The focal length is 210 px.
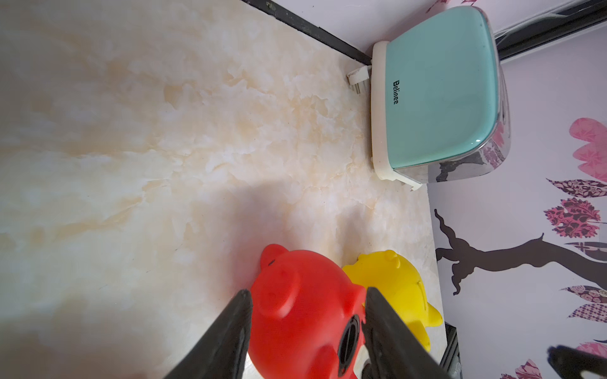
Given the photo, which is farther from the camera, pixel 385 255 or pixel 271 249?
pixel 385 255

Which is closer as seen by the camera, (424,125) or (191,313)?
(191,313)

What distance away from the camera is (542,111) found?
0.520 meters

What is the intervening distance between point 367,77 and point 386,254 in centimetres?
28.0

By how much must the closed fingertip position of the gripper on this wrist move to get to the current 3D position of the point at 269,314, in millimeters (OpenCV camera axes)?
(-27, 40, 59)

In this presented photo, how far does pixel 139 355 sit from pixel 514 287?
2.733 ft

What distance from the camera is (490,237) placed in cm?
61.0

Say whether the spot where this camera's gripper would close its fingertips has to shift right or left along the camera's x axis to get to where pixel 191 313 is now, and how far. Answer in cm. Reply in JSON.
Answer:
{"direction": "left", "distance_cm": 9.9}

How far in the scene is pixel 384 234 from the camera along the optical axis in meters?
0.429

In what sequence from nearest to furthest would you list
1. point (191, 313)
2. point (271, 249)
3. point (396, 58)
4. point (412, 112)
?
1. point (191, 313)
2. point (271, 249)
3. point (412, 112)
4. point (396, 58)

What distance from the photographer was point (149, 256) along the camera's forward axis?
0.165 metres

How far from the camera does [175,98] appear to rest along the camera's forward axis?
18.8 centimetres

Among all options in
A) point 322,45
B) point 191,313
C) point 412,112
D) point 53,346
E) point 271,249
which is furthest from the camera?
point 412,112

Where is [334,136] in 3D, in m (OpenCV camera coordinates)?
(0.044, -0.068, 0.344)

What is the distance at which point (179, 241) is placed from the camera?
0.181 metres

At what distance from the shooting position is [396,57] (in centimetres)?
40.9

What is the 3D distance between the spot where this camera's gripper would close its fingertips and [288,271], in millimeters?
80

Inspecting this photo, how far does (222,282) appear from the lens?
7.95 inches

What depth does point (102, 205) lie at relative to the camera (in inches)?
5.90

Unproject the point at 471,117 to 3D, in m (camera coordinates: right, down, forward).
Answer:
(0.238, -0.087, 0.307)

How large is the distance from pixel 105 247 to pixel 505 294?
2.874 feet

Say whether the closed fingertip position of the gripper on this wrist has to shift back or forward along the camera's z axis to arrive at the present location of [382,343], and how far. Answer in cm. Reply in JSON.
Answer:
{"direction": "back", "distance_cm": 2.1}

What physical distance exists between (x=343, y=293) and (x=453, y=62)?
0.370m

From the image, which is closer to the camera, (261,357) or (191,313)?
(261,357)

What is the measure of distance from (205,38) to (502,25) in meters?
0.682

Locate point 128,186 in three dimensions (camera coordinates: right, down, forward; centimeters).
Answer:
(-13.5, 0.4, 16.1)

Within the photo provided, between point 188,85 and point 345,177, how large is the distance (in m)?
0.249
